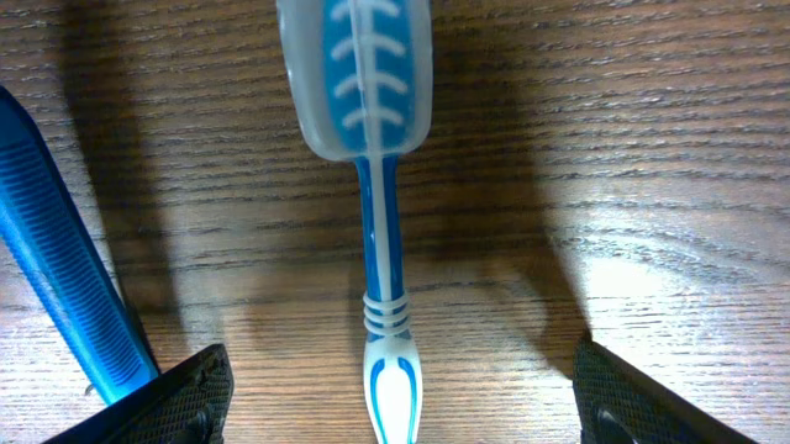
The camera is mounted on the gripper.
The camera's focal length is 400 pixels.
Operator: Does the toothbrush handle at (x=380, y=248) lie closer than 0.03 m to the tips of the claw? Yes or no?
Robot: no
